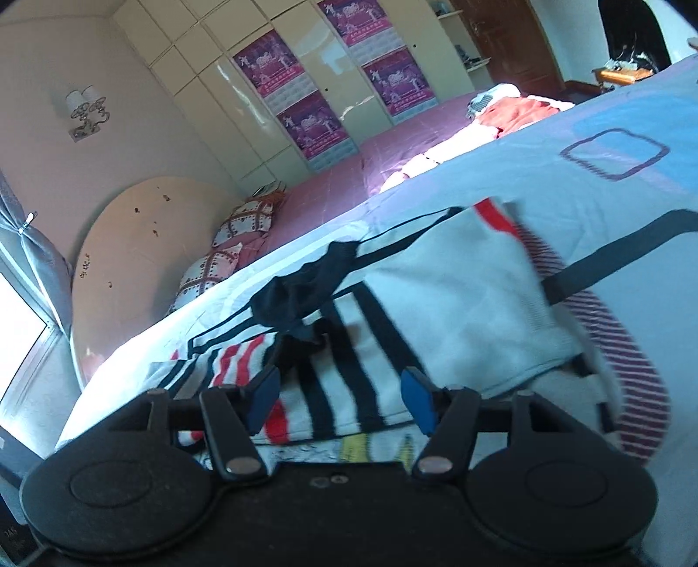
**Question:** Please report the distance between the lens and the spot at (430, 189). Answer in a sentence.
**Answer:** The depth of the spot at (430, 189) is 383mm.

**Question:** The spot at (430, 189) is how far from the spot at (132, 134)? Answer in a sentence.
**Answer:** The straight-line distance between the spot at (132, 134) and the spot at (430, 189) is 2035mm.

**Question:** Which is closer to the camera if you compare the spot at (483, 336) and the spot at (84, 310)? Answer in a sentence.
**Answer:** Looking at the spot at (483, 336) and the spot at (84, 310), the camera sits closer to the spot at (483, 336).

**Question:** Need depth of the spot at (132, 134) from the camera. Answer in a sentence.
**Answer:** Measured from the camera, the spot at (132, 134) is 1534mm away.

